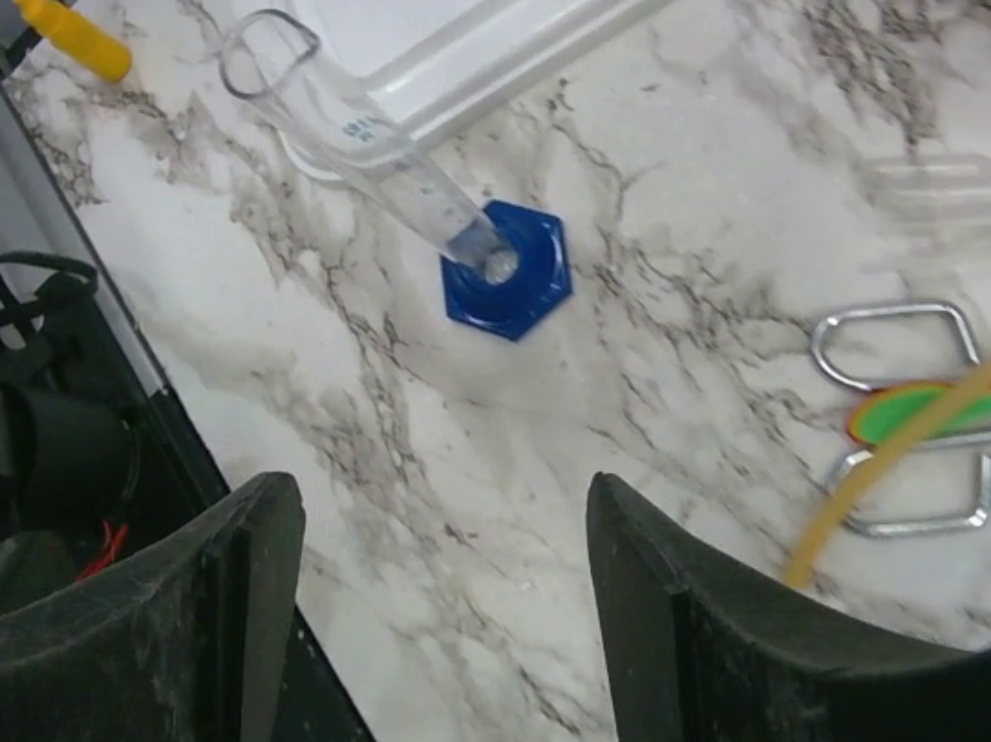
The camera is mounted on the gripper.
1. From the viewpoint of someone looking out from the camera, is the amber rubber tube on their left or right?
Right.
2. If you crop this photo a little at a time from the bottom edge, which of the amber rubber tube or the yellow cap at (70,35) gets cut off first?
The amber rubber tube.
3. After turning the printed photo 180 degrees, which side of the amber rubber tube is the yellow cap at (70,35) on, left or right?
Right.
4. In standard image coordinates, where y grows downward, which of the amber rubber tube or the yellow cap at (70,35) has the larger y value?
The amber rubber tube.
5. To put the yellow cap at (70,35) dead centre, is aiming the camera a bit more to the left the correct fix?
Yes.
